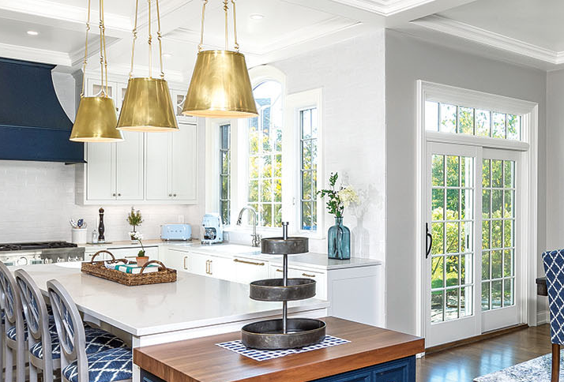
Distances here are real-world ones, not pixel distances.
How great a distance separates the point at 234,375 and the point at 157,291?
5.20 feet

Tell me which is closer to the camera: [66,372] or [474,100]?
[66,372]

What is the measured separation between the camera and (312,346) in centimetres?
240

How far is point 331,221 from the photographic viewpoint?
18.0ft

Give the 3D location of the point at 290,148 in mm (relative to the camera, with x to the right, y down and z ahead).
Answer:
(110, -414, 6027)

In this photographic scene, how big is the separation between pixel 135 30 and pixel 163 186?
2.35 meters

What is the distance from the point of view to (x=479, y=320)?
5.71m

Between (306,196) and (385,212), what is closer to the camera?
(385,212)

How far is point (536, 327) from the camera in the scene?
6.21 meters

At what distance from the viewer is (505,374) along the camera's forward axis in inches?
178

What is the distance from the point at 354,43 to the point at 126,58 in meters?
2.45

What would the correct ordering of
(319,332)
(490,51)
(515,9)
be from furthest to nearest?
1. (490,51)
2. (515,9)
3. (319,332)

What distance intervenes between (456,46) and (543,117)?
1.66 m

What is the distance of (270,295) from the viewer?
229 cm

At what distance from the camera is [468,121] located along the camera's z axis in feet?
18.7

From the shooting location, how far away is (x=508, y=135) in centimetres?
609

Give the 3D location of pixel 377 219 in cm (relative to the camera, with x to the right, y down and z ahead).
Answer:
(81, 23, 501)

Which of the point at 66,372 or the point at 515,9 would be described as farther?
the point at 515,9

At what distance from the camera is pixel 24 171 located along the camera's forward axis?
260 inches

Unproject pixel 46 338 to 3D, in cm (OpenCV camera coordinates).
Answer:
(-114, 73, 316)

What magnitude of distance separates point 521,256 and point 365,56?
2767 millimetres

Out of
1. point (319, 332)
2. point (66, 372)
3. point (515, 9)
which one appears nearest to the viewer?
point (319, 332)

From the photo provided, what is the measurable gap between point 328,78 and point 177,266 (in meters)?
2.77
